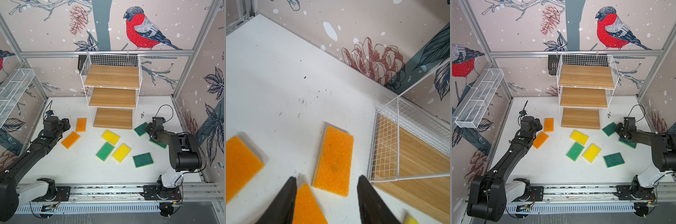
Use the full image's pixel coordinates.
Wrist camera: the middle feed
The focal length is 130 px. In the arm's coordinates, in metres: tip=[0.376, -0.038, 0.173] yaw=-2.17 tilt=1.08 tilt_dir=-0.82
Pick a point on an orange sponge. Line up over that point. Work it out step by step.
Orange sponge: at (309, 205)
Spot straight below the gripper: (289, 190)
Gap right in the picture: about 0.031 m
Gap up in the picture: about -0.020 m
Picture right, in the arm's axes = (cos(yaw), sin(yaw)) = (cos(-2.17), sin(-2.17)) = (-0.564, -0.826)
Picture up, in the arm's axes = (-sin(yaw), cos(yaw)) = (0.826, -0.564)
Move = gap right * picture right + gap up * picture up = 0.031 * (-0.564, -0.826) + (-0.020) * (0.826, -0.564) = (-0.034, -0.014) m
Goal = tip + move = (0.376, -0.038) + (-0.034, -0.014) = (0.342, -0.052) m
Distance to move = sqrt((-0.034)^2 + (-0.014)^2) = 0.037 m
Lined up before moving (within 0.02 m)? 0.037 >= 0.02, so no
